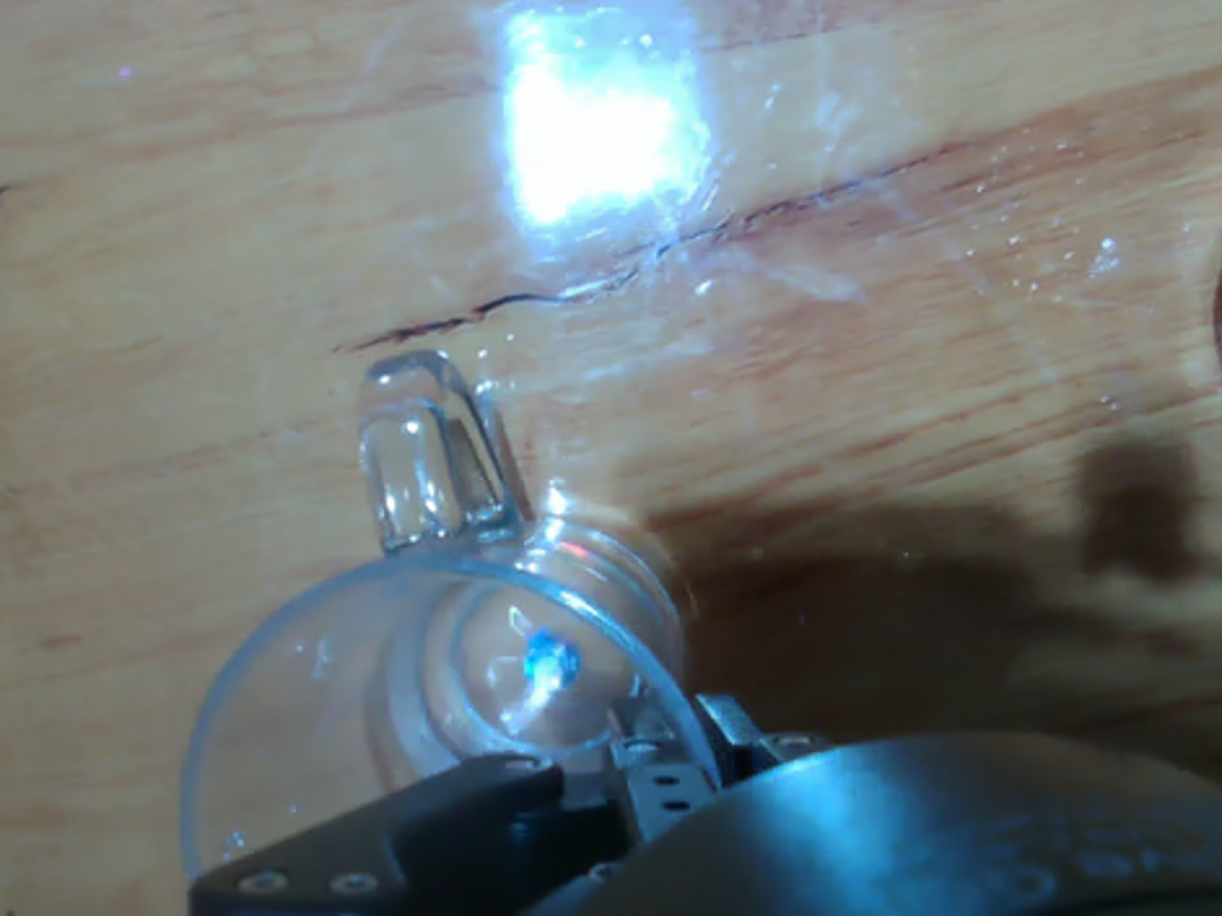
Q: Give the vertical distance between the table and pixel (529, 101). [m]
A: Its height is 0.000 metres.
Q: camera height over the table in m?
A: The camera is at 0.311 metres.
